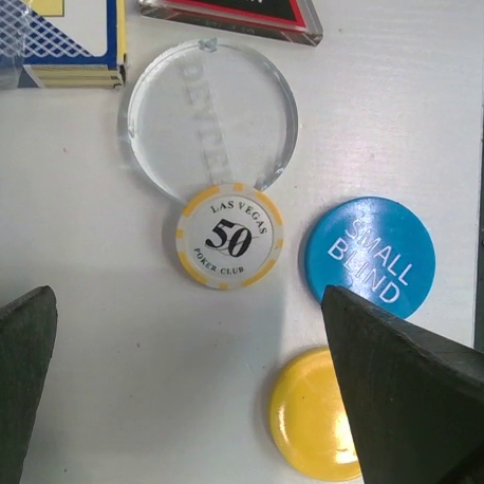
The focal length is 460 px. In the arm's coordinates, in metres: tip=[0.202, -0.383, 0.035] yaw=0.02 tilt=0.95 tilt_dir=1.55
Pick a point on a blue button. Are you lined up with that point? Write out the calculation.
Blue button: pixel (368, 248)
Going straight down, the gripper lands at: (188, 293)
Offset right in the picture ≈ 0.068 m
Offset up in the picture ≈ 0.017 m
Picture right, in the arm's axes = (cos(yaw), sin(yaw)) = (cos(0.02), sin(0.02)) = (1.000, 0.020)
Picture up, in the arm's axes = (-sin(yaw), cos(yaw)) = (-0.020, 1.000)
Move = offset right × picture right + offset up × picture up = 0.068 × (1.000, 0.020) + 0.017 × (-0.020, 1.000) = (0.068, 0.018) m
Goal = tip + move = (0.202, -0.383) + (0.068, 0.018) = (0.270, -0.365) m
Length of the move = √(0.068² + 0.018²) = 0.070 m
Lined up (within 0.02 m)? 0.070 ≥ 0.02, so no
